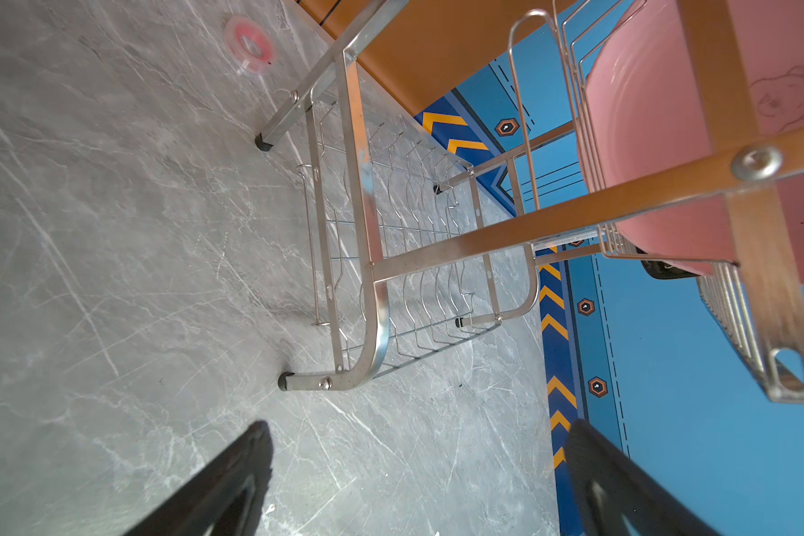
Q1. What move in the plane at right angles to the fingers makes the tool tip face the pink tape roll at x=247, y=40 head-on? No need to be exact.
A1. Left 7 inches; up 6 inches

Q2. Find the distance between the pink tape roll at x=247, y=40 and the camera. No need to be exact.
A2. 13 inches

